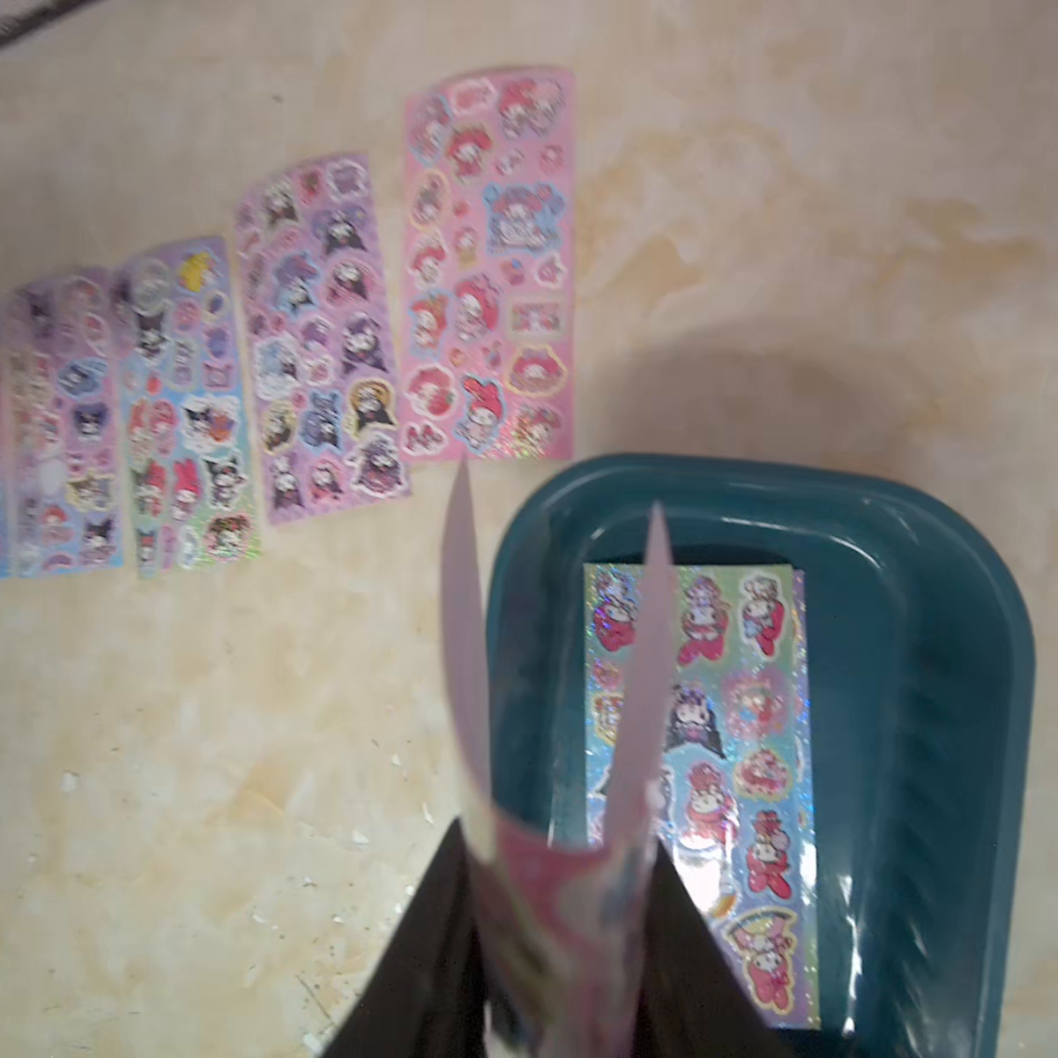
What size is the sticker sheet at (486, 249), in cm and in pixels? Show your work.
Actual size: about 17.2 cm
Edge pixels: (485, 457), (487, 73)
Size in the image = sqrt((487 - 485)^2 + (457 - 73)^2) = 384 px
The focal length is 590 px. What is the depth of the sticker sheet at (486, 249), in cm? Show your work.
Distance from the camera = focal length * actual size / size in the image = 590 * 17.2 / 384 = 26.4 cm
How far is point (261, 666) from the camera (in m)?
0.316
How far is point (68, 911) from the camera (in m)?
0.351
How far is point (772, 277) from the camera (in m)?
0.247
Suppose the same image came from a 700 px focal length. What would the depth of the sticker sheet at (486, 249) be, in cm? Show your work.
Distance from the camera = focal length * actual size / size in the image = 700 * 17.2 / 384 = 31.4 cm
